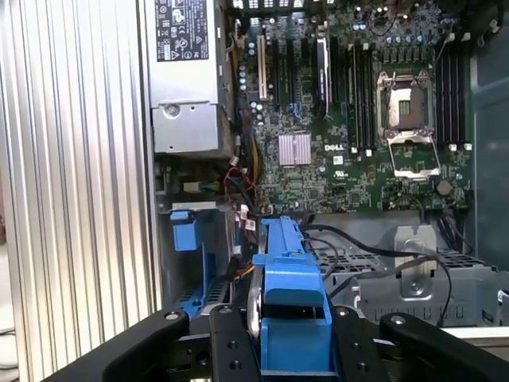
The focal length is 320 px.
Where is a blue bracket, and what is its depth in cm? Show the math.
Position in the image: (294, 344)
Opposite edges: (264, 297), (325, 292)
Apparent span = √((325 - 264)² + (297 - 292)²) = 61 px
True span ≈ 2.0 cm
Depth = focal length × true span / apparent span = 320 × 2.0 / 61 = 10.5 cm
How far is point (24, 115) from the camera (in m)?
0.483
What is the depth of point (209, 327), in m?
0.108
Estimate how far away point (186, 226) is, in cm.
31.8
